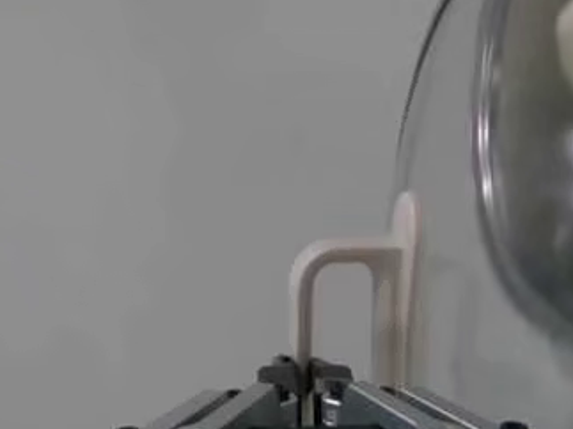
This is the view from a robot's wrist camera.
[request] Guess how far the handle at (x=339, y=279) is from the lens. (in cm)
[reply] Approximately 58.6 cm
[request] Check whether the distance from the camera to point (x=15, y=266) is below 30 cm.
[reply] No
[request] If you stretched a string from point (x=15, y=266) straight to the handle at (x=339, y=279), how long would it be, in cm?
[reply] Approximately 32.8 cm
[request] What is the distance between the camera and point (x=242, y=62), in cm?
[reply] Approximately 56.8 cm
[request] Give the depth of point (x=240, y=190) relative to the camera. (in cm)
[reply] Approximately 57.8 cm
[request] Camera-to-point (x=54, y=233) range, in cm?
[reply] Approximately 57.8 cm
[request] How far is point (x=304, y=101) from me, looking through this camera, in cm?
[reply] Approximately 57.2 cm
[request] depth from camera for point (x=251, y=130)
(in cm)
[reply] Approximately 57.3 cm
